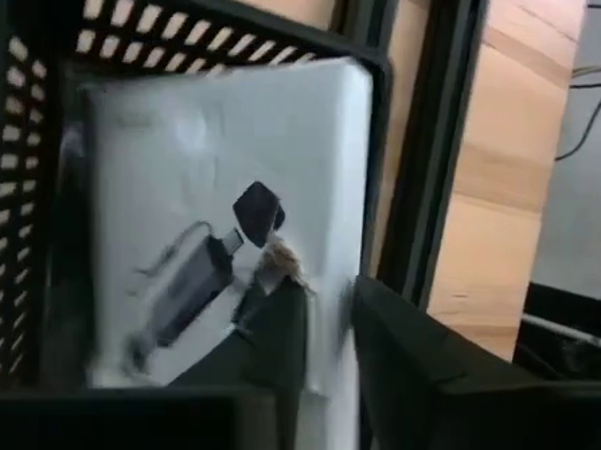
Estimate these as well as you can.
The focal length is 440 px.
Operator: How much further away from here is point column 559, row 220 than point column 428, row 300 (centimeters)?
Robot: 152 centimeters.
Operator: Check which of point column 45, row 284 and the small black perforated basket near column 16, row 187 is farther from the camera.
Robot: Point column 45, row 284.
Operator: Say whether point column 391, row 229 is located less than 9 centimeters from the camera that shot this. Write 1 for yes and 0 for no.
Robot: 0
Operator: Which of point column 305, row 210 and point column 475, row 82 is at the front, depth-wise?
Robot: Point column 305, row 210.
